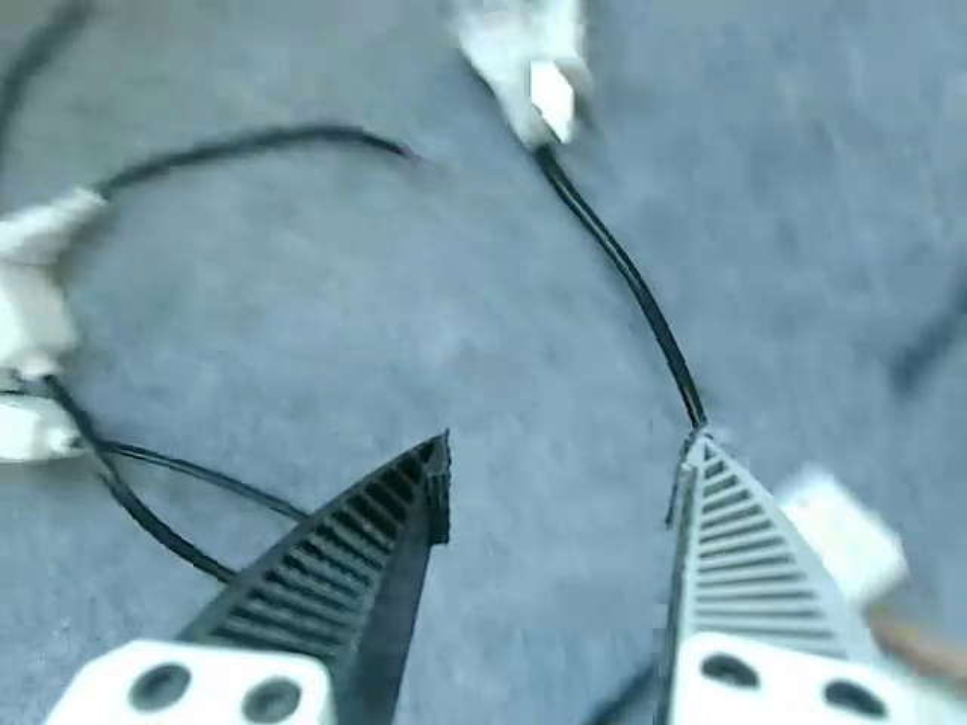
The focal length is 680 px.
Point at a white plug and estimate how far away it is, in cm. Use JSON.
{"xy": [38, 431], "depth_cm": 23.6}
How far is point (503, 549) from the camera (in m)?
0.22
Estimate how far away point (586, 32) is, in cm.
19.5
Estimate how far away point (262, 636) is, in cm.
8.2
